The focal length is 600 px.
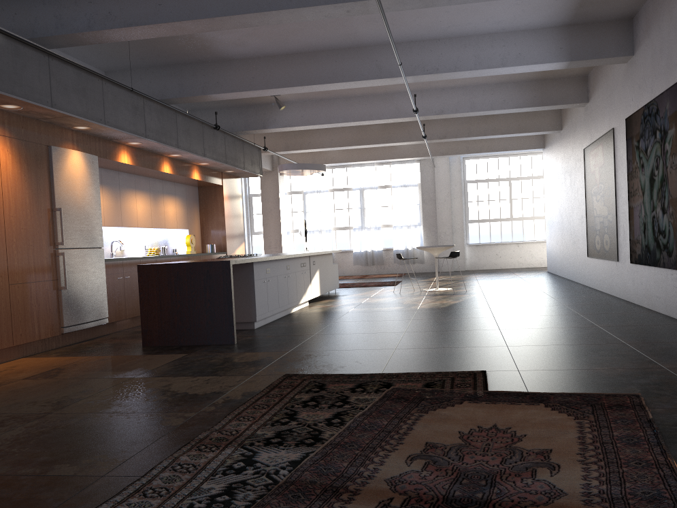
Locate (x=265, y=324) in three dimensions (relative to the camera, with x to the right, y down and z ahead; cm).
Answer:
(-104, 100, 858)

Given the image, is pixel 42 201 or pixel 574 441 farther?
pixel 42 201

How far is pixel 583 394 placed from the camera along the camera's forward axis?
12.7 ft

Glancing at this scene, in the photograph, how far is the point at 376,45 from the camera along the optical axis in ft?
29.1

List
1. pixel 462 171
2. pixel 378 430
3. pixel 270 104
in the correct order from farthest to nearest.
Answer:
pixel 462 171 > pixel 270 104 > pixel 378 430

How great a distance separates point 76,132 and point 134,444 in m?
5.68

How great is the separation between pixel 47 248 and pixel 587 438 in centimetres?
647

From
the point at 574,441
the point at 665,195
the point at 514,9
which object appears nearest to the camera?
the point at 574,441

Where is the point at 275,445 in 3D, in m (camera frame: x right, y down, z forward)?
(-0.34, 1.02, 3.23)

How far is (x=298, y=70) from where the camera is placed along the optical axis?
911 cm

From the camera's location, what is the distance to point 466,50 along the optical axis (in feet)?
28.3

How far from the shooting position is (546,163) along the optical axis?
53.8 feet

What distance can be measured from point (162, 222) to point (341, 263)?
10.0 metres

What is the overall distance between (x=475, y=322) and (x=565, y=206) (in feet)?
24.3

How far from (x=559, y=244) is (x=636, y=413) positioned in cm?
1216

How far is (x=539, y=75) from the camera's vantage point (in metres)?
10.9

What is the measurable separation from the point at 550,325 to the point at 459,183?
13.3m

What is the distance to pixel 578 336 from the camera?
6.14m

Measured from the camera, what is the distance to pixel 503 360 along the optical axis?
5.15m

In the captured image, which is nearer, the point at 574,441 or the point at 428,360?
the point at 574,441

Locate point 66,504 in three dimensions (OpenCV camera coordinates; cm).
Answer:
(-119, 110, 268)

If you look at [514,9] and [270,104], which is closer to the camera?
[514,9]

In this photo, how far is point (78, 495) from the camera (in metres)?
2.78
